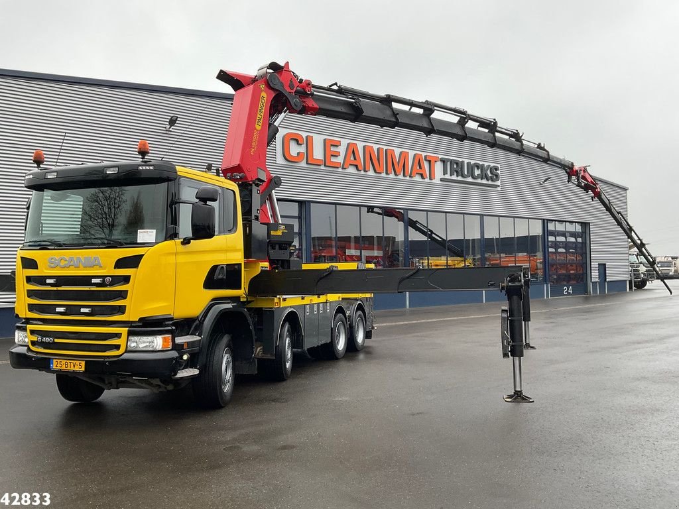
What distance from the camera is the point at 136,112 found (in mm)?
20234

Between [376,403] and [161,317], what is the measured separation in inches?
122

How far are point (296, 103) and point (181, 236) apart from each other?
497 cm

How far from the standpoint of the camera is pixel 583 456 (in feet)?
18.0

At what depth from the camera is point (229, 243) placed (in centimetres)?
776

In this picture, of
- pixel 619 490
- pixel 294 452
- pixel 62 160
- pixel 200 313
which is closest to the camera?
pixel 619 490

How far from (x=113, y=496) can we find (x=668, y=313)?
22.3 meters

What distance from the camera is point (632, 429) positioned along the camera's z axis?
6.38m

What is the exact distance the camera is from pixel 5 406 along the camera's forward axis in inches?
314

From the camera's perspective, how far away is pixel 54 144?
1856 cm

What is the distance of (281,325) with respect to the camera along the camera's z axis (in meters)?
9.16

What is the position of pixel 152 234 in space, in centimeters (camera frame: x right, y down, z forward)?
(-207, -22, 645)

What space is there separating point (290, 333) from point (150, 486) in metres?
4.97

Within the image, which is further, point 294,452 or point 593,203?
point 593,203

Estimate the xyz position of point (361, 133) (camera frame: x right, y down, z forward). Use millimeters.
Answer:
(997, -5601, 27062)

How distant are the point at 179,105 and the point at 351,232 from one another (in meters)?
9.33

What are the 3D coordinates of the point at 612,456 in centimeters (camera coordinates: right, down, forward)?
(256, 189, 548)

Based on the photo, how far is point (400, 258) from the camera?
2841 centimetres

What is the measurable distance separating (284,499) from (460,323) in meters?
15.5

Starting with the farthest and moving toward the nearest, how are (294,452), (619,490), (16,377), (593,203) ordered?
(593,203) > (16,377) > (294,452) > (619,490)

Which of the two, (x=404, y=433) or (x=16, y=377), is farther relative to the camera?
(x=16, y=377)

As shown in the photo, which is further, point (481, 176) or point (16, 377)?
point (481, 176)

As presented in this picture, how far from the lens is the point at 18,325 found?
692 centimetres
